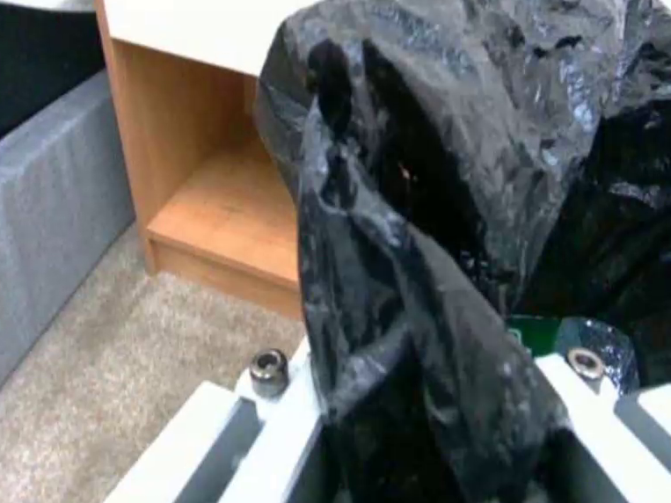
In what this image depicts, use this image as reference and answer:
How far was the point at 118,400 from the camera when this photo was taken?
53.4 cm

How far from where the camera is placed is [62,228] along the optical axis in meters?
0.578

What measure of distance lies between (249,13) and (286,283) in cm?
26.8

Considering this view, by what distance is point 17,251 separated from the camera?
1.688 feet

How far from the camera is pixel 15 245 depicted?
0.512m

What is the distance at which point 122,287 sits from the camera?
0.643m

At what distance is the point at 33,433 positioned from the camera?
0.500 metres

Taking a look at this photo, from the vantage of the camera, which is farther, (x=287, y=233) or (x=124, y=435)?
(x=287, y=233)

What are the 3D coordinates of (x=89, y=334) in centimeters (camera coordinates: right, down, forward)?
(-32.8, 8.3, 58.6)

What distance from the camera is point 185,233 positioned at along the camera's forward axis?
2.024ft

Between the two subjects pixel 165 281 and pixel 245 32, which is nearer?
pixel 245 32

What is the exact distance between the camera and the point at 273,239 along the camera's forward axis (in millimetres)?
621

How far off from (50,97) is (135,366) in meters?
0.285

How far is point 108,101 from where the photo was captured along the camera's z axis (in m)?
0.620

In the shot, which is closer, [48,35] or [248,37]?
[248,37]

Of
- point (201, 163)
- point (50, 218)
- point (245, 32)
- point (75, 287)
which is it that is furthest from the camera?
point (201, 163)

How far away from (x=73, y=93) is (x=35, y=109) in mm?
55

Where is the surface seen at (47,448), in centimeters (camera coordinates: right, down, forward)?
(-32.0, 16.5, 49.1)

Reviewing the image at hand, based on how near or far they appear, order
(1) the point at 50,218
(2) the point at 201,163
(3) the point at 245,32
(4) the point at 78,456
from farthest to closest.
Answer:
(2) the point at 201,163
(1) the point at 50,218
(4) the point at 78,456
(3) the point at 245,32

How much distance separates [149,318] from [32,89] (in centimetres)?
25.9

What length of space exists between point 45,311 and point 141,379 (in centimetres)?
14.6

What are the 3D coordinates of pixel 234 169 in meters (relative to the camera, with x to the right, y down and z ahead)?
(-0.166, -0.102, 0.712)

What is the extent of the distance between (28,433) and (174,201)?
28.1 centimetres
